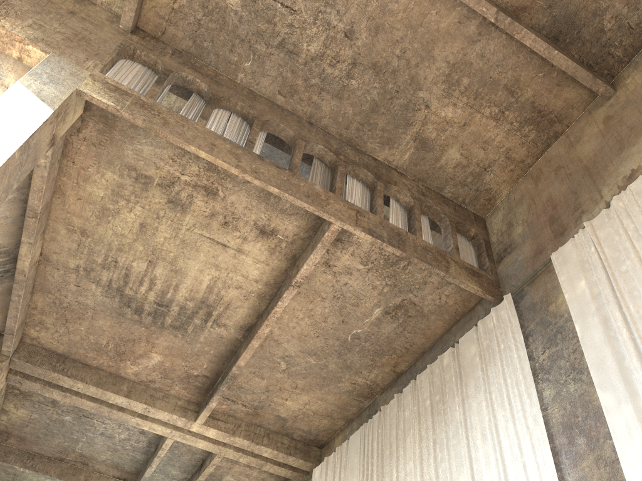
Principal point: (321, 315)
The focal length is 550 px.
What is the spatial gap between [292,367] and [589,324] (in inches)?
272

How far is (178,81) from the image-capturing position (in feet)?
32.5

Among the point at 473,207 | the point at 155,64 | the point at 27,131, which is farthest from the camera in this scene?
the point at 473,207

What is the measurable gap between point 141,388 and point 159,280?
3.77 meters

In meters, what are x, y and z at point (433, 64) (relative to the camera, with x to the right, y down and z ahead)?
(2.06, -4.59, 10.07)

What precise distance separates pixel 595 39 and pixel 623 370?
20.0ft

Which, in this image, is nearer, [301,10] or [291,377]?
[301,10]

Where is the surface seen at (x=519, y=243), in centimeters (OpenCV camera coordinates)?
(384, -139, 1065)

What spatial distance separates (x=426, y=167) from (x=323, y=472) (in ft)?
26.1

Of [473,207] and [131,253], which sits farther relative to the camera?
[473,207]

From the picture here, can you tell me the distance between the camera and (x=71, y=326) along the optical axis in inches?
497

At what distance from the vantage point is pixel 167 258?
10947 mm

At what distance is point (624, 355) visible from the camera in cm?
722

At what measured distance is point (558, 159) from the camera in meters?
10.6

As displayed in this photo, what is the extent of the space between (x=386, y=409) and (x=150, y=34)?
895 centimetres

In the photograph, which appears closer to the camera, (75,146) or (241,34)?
(75,146)

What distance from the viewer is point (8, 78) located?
8346 millimetres

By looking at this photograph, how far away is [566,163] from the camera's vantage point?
1031 centimetres

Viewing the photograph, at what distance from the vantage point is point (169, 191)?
9853mm

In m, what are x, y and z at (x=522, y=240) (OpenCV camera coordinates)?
(3.87, -1.43, 10.59)

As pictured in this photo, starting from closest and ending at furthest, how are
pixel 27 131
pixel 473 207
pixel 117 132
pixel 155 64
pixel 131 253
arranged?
pixel 27 131 < pixel 117 132 < pixel 155 64 < pixel 131 253 < pixel 473 207

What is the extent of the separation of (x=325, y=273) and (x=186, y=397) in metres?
5.67

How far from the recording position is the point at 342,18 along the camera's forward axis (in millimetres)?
9659
